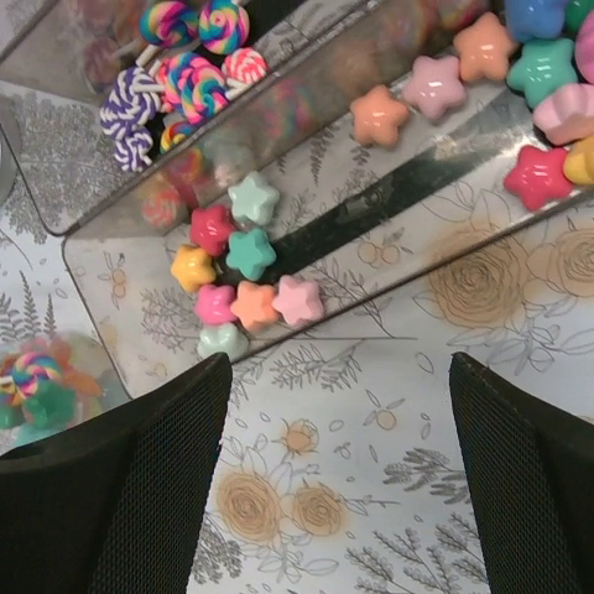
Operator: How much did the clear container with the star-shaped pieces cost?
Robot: Can't tell from the photo
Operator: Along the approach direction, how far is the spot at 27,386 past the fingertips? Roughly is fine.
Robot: 4 centimeters.
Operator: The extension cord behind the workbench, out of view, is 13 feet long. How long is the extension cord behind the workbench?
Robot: 13 feet
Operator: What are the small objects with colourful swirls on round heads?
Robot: Miniature lollipops
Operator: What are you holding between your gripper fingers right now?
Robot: Nothing
